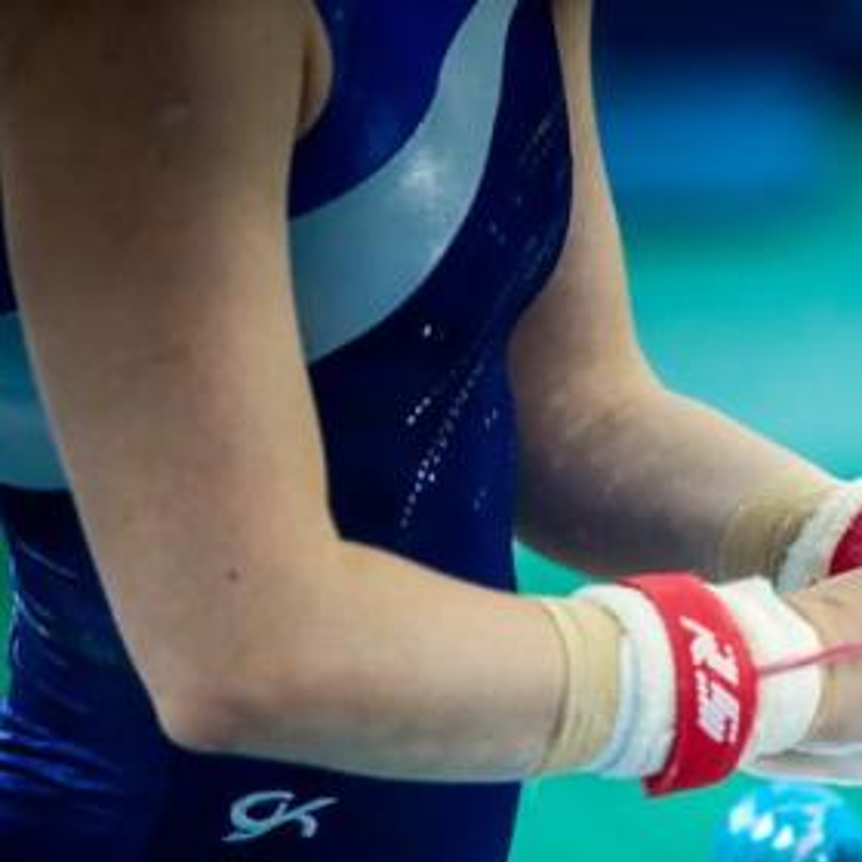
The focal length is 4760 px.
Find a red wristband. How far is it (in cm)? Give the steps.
Position in the image: (703, 681)
Opposite edges: (691, 577), (712, 783)
Apparent size = sqrt((712 - 691)**2 + (783 - 577)**2) = 207 px
Physical size ~ 7.8 cm
Distance from the camera = focal length * physical size / apparent size = 4760 * 7.8 / 207 = 179.4 cm
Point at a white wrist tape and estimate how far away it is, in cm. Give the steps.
Position in the image: (638, 688)
Opposite edges: (632, 589), (641, 777)
Apparent size = sqrt((641 - 632)**2 + (777 - 589)**2) = 188 px
Physical size ~ 7.0 cm
Distance from the camera = focal length * physical size / apparent size = 4760 * 7.0 / 188 = 177.2 cm
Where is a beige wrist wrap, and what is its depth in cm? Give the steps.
Position in the image: (583, 684)
Opposite edges: (577, 771), (589, 604)
Apparent size = sqrt((589 - 577)**2 + (771 - 604)**2) = 167 px
Physical size ~ 6.2 cm
Distance from the camera = focal length * physical size / apparent size = 4760 * 6.2 / 167 = 176.7 cm
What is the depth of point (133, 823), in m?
1.916
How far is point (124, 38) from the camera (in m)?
1.684
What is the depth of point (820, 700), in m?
1.819
